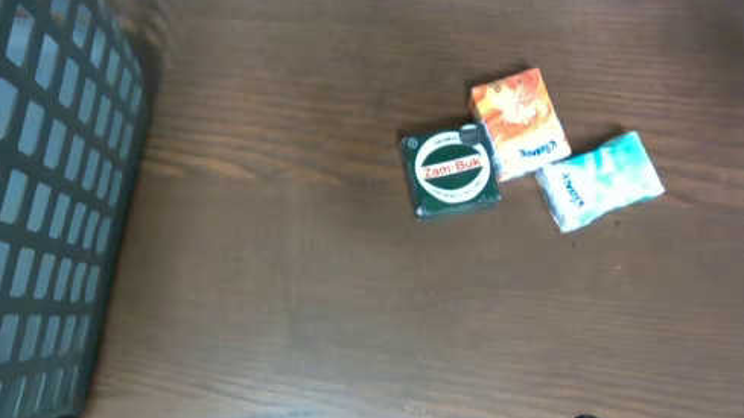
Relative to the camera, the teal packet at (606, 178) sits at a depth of 354 millimetres.
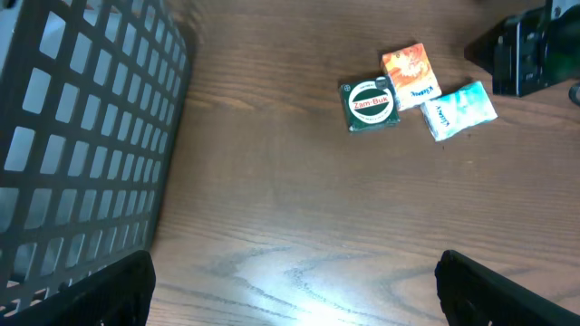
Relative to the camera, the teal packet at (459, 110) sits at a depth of 354 millimetres.
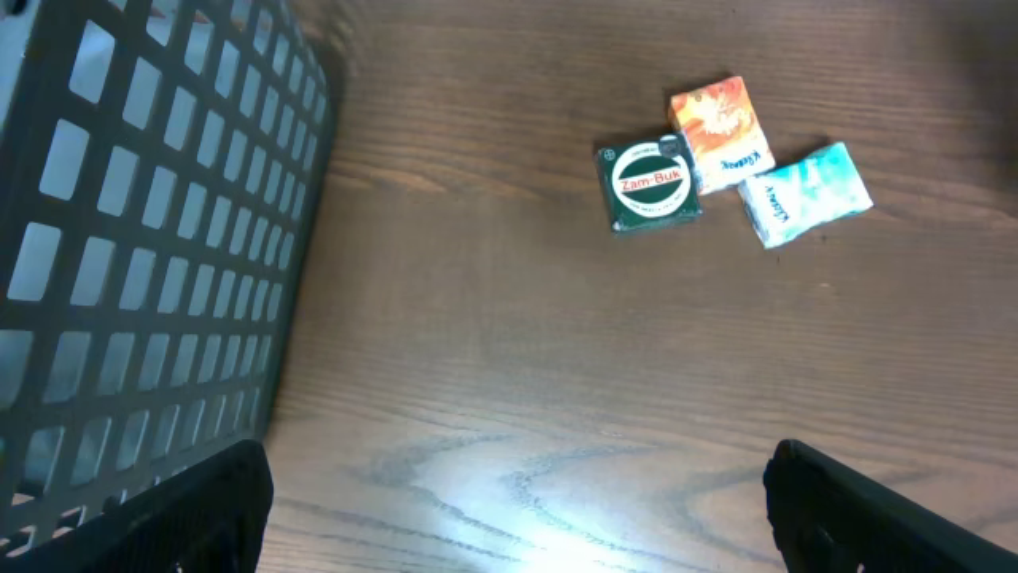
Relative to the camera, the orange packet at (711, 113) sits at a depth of 371 millimetres.
